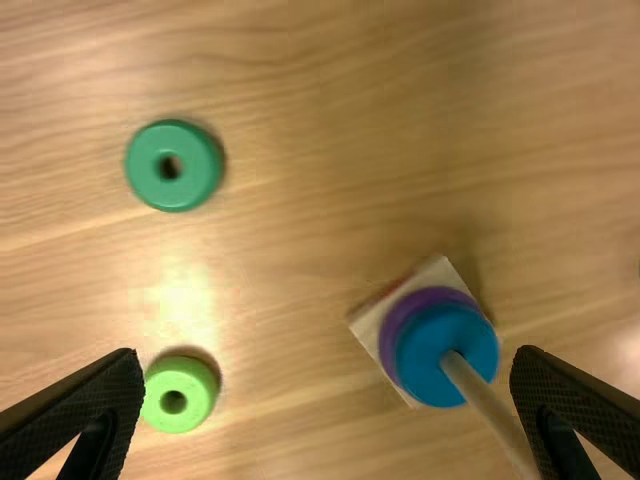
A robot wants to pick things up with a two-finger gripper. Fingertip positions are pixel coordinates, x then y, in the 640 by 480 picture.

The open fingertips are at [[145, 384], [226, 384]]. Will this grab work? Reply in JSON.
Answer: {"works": true}

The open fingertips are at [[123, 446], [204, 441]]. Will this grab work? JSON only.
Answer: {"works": false, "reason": "misses"}

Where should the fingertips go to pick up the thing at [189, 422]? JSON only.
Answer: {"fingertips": [[143, 384], [228, 391]]}

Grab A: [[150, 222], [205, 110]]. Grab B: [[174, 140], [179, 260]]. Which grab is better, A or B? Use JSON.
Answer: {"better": "A", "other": "finger_hits_object"}

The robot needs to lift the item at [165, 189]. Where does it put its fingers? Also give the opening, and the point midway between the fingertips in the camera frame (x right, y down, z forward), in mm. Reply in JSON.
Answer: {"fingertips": [[176, 103], [179, 226]], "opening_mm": 79, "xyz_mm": [-94, -46, 252]}

